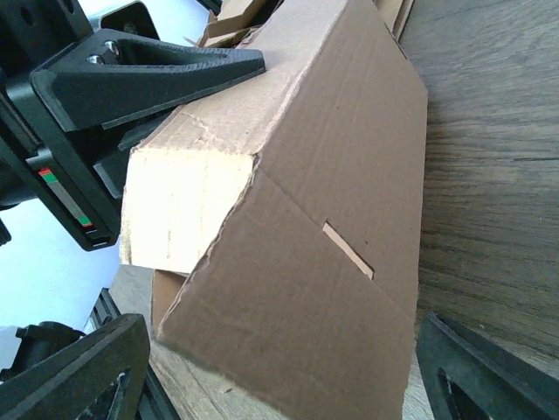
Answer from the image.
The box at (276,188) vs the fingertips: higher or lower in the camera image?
higher
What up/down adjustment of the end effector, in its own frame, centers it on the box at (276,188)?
3.5 cm up
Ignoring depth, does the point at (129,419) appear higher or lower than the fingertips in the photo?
lower
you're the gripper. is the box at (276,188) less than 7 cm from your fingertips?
yes
